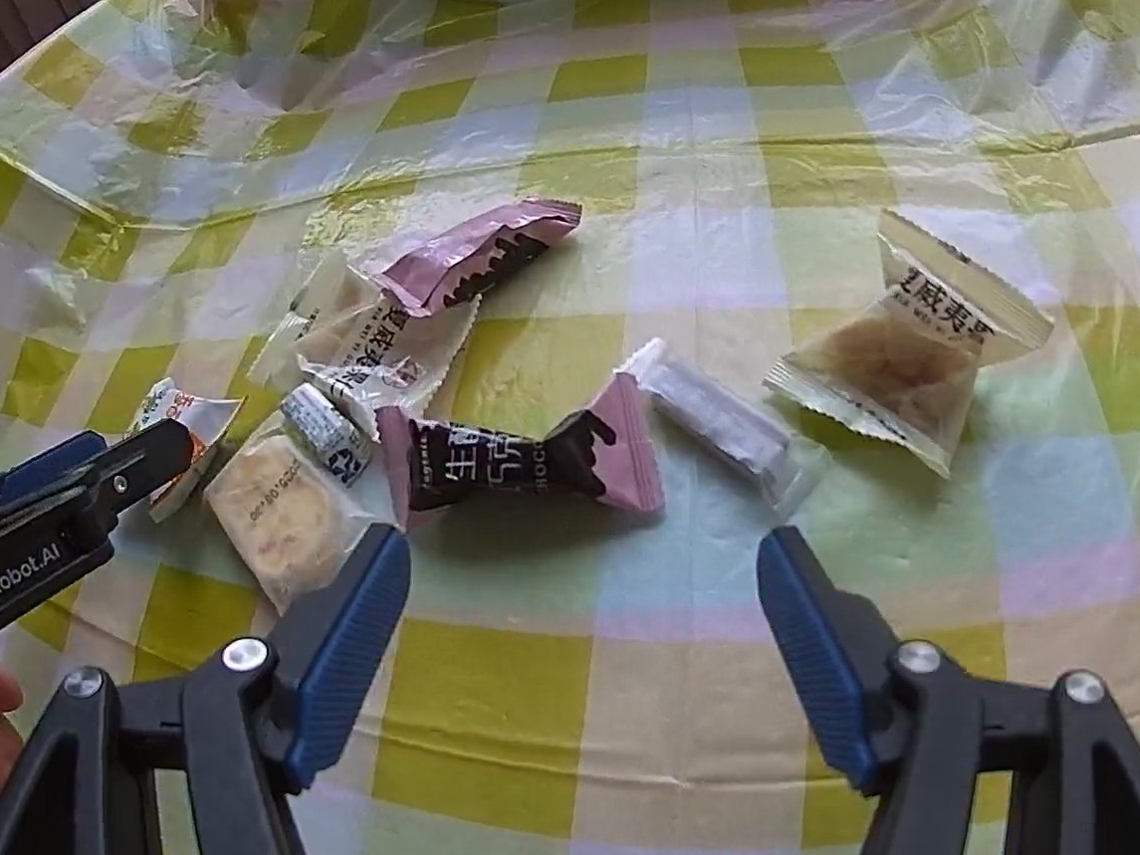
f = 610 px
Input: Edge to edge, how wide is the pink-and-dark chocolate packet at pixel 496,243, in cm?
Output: Maybe 2.6 cm.
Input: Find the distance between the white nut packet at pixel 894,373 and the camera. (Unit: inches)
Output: About 6.4 in.
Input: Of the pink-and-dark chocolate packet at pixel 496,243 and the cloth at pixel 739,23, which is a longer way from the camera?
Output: The cloth is farther.
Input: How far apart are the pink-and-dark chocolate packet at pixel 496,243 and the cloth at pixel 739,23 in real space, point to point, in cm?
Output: It comes to 26.1 cm.
